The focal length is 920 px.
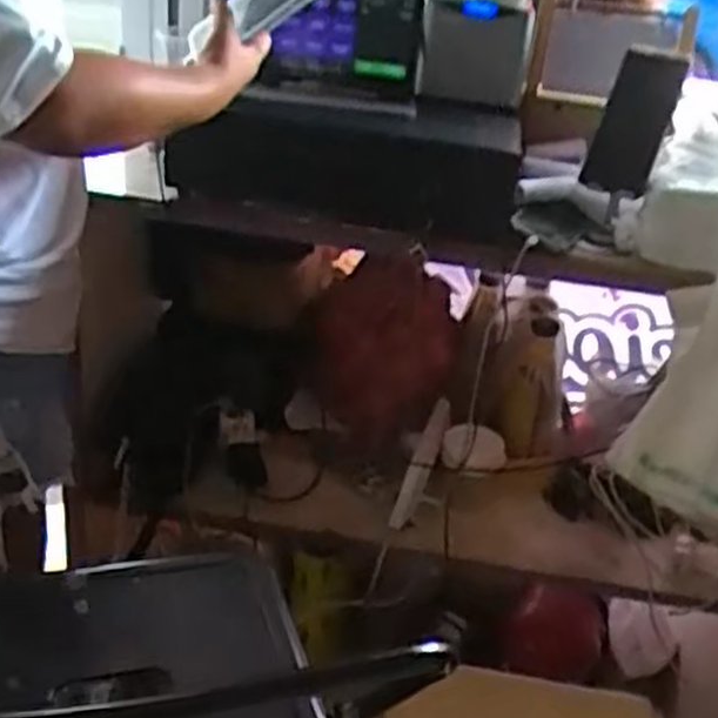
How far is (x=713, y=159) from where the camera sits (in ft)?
3.617

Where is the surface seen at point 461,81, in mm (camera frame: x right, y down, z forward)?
(125, -339, 1155)

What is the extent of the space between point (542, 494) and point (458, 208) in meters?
0.498

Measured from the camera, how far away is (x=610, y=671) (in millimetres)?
1553

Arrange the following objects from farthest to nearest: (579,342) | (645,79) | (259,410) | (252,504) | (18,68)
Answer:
(579,342) > (259,410) > (252,504) > (645,79) > (18,68)

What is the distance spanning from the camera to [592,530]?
135.6cm

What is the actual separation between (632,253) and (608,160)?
0.123 meters

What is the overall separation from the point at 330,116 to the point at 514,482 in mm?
599

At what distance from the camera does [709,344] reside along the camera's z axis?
41.47 inches

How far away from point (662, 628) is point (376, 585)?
573mm

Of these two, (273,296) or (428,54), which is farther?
(273,296)

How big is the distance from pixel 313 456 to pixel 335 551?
0.173m

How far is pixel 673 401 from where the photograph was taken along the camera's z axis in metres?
1.074

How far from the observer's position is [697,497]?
106.5 cm

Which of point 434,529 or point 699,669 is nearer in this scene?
point 434,529

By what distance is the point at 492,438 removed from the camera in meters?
1.374

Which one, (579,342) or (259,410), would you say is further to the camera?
(579,342)

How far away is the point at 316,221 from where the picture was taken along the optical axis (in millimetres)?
1082

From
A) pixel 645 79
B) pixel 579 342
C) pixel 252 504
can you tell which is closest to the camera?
pixel 645 79

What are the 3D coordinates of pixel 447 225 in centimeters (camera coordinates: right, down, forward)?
(10.2, -15.5, 108.6)

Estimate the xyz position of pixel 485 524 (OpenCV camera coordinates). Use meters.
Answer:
(0.184, 0.240, 1.329)

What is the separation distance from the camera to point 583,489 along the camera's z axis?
1.358 metres

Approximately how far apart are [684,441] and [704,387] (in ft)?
0.216
